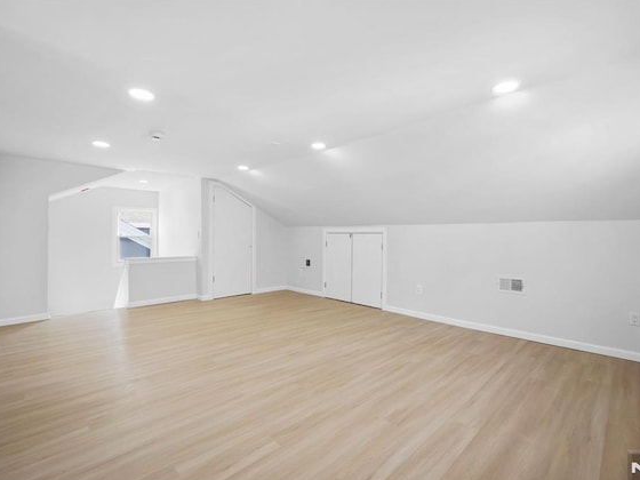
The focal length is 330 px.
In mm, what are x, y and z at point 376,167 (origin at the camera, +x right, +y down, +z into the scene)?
(688, -871, 3903)

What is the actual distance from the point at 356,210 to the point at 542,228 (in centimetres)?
252

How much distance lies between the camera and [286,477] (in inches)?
64.9

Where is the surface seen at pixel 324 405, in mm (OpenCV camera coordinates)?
(34, 1190, 2350)

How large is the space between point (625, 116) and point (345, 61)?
6.65 feet

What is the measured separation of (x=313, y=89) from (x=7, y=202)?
4.53m

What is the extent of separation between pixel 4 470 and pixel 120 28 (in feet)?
7.79

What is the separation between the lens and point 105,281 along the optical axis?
7.26 metres

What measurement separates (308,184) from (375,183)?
1.18 meters

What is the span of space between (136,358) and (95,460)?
161cm

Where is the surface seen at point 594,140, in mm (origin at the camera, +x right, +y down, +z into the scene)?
(2167, -787, 2475)

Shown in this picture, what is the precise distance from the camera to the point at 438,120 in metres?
2.86

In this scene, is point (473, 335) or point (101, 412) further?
point (473, 335)

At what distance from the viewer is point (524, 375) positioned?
2769mm

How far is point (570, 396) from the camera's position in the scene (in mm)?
2396

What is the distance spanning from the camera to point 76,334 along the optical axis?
163 inches

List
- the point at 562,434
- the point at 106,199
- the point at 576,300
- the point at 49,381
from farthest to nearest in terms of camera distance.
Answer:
the point at 106,199
the point at 576,300
the point at 49,381
the point at 562,434

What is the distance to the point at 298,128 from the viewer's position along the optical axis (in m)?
3.23

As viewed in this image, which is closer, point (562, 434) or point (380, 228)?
point (562, 434)

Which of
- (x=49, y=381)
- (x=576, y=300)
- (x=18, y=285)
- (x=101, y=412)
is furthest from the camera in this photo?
(x=18, y=285)

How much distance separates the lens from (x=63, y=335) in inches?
160

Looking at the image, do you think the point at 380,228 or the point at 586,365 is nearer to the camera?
the point at 586,365

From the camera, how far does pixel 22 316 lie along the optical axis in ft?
15.0
